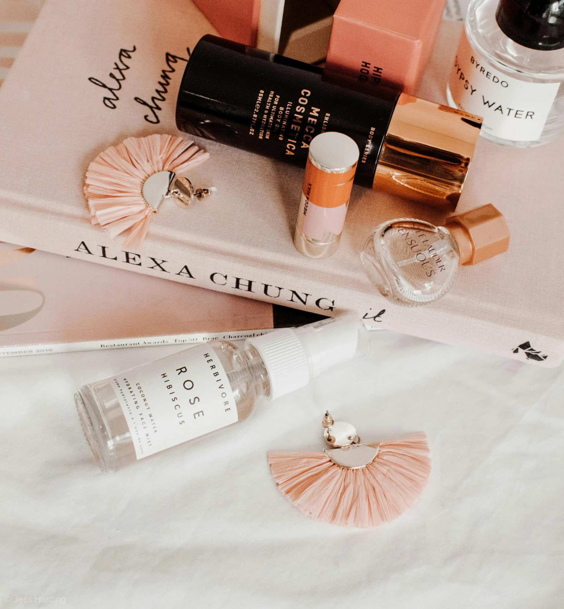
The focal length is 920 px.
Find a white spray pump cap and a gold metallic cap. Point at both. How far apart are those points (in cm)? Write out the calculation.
White spray pump cap: at (308, 350), depth ~ 39.8 cm
Gold metallic cap: at (427, 151), depth ~ 39.2 cm
Offset across the image ~ 9.9 cm
Depth offset = 39.8 - 39.2 = 0.6 cm
Straight-line distance = sqrt(offset across the image**2 + depth offset**2) = sqrt(9.9**2 + 0.6**2) = 9.9 cm
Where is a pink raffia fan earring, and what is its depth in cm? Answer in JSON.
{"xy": [354, 477], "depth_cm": 40.5}
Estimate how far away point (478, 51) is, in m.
0.41
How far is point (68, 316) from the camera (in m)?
0.42
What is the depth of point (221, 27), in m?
0.46
